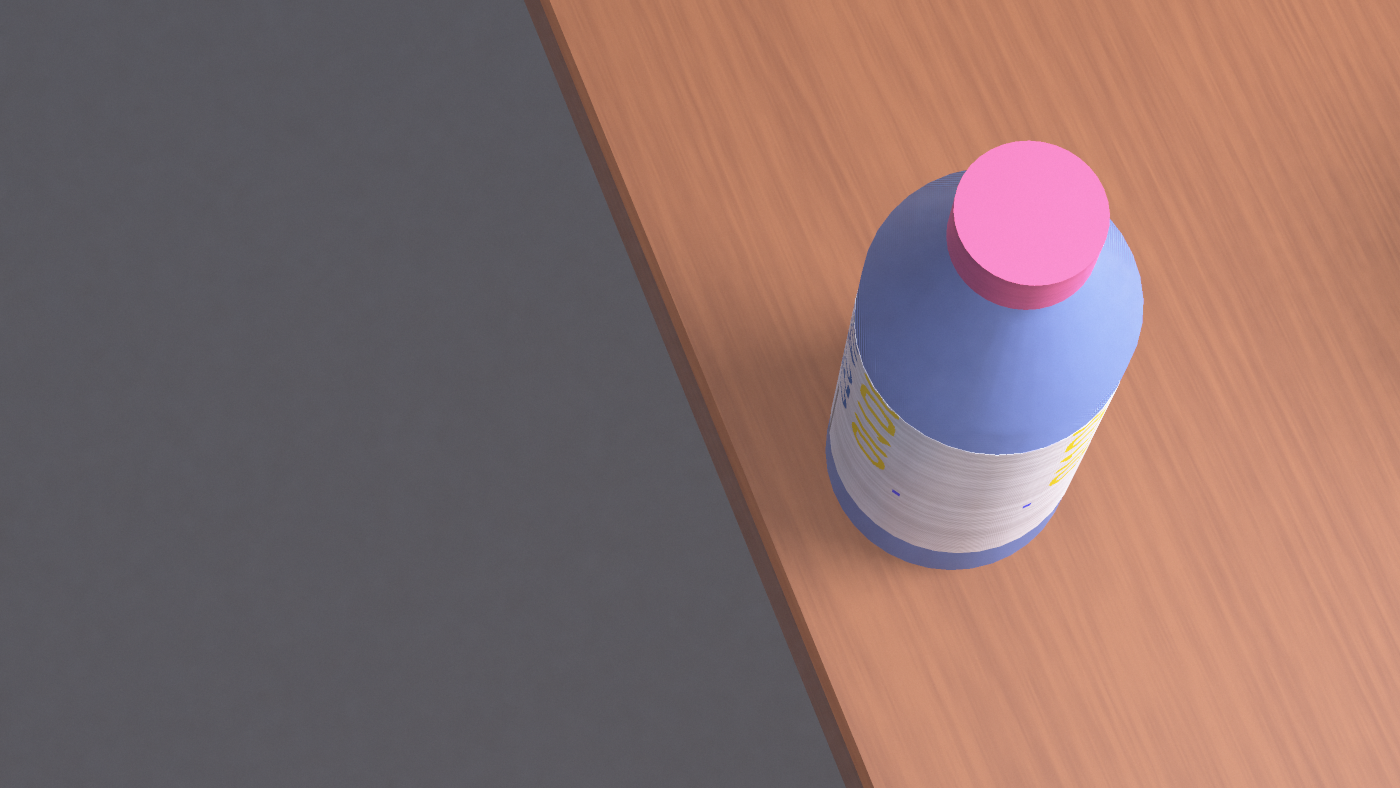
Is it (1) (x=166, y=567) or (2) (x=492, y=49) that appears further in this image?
(2) (x=492, y=49)

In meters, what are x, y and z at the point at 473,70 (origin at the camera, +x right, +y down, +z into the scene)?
(-0.123, -0.176, 1.584)

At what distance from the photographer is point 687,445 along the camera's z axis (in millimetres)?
1518

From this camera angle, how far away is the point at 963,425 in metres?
0.59

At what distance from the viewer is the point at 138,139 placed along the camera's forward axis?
1.56 metres

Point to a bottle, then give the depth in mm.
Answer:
(981, 357), 579 mm

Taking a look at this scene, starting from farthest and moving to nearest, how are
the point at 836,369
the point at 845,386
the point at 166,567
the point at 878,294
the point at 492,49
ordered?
the point at 492,49 > the point at 166,567 > the point at 836,369 > the point at 845,386 > the point at 878,294

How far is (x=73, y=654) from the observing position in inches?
57.98

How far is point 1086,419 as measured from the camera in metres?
0.60

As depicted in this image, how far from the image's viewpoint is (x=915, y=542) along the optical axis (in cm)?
67.3

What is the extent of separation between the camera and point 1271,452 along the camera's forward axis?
701 millimetres

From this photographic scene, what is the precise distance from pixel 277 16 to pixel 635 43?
0.89 meters

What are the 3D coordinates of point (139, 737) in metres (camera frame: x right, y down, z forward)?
(-0.281, 0.172, 1.460)

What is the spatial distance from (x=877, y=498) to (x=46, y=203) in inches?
38.56

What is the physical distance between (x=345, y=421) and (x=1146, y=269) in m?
0.85

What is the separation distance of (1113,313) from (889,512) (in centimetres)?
9.7

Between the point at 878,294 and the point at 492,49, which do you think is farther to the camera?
the point at 492,49

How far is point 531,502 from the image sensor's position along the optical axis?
150.5cm
